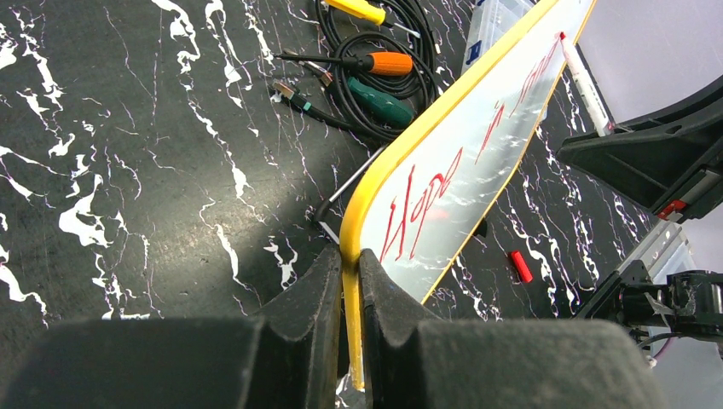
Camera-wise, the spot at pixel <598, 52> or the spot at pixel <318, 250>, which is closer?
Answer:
The spot at pixel <318, 250>.
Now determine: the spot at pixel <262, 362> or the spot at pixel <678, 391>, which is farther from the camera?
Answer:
The spot at pixel <678, 391>.
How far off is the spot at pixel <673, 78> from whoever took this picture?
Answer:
64.9 centimeters.
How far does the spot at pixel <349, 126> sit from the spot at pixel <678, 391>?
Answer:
70.1 centimeters.
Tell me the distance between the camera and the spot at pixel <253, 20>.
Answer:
38.7 centimeters.
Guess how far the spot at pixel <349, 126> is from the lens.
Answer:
40.8 centimeters.
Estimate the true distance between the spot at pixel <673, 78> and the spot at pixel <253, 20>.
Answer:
72.4 centimeters.
